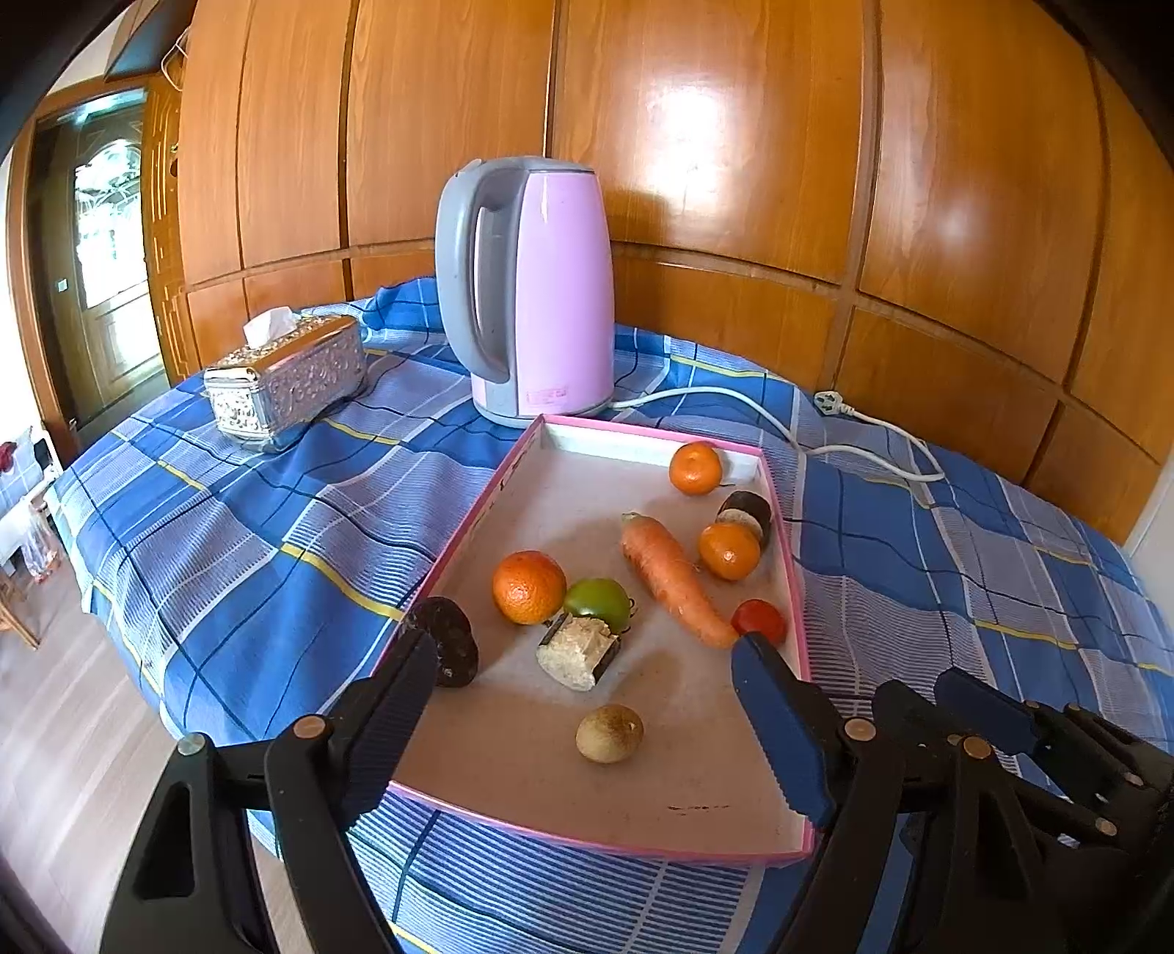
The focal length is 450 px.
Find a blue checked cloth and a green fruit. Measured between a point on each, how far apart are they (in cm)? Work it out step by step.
Blue checked cloth: at (246, 584), depth ≈ 23.8 cm
Green fruit: at (601, 597), depth ≈ 21.4 cm
Difference across the image ≈ 23.4 cm
Depth difference = 23.8 − 21.4 = 2.4 cm
Straight-line distance = √(difference across the image² + depth difference²) = √(23.4² + 2.4²) = 23.5 cm
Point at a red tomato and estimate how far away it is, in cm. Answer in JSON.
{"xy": [756, 614], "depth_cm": 21.6}
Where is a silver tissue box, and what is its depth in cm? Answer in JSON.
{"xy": [266, 392], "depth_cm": 34.3}
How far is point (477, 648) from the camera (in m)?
0.204
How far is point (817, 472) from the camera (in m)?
0.354
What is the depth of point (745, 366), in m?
0.515
